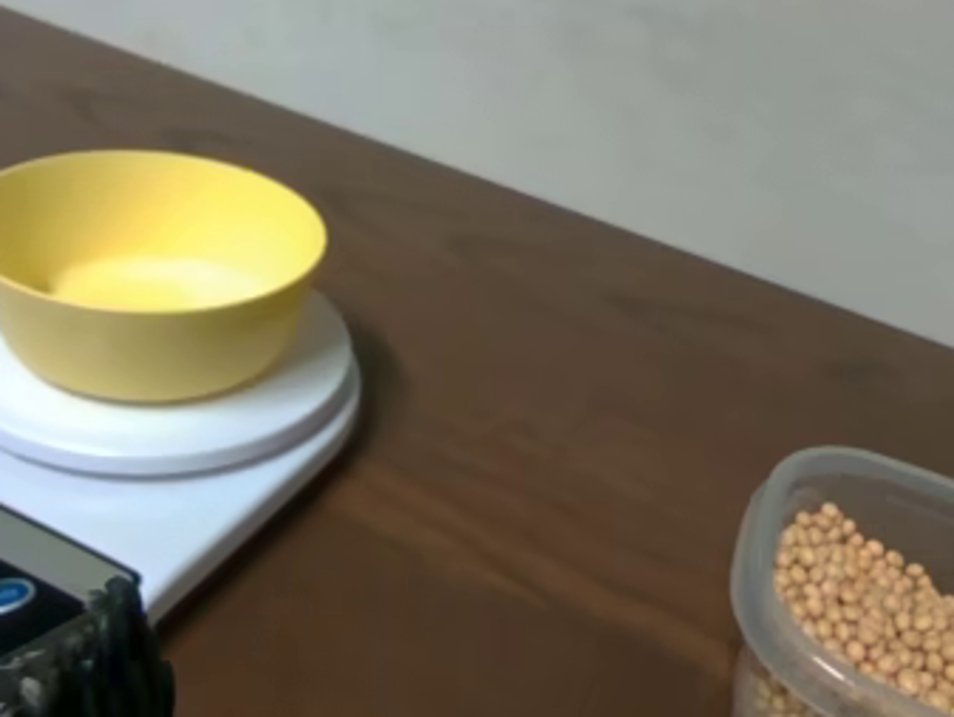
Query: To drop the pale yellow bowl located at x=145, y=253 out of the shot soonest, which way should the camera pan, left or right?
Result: right
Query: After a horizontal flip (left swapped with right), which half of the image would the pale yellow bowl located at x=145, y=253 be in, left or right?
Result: right
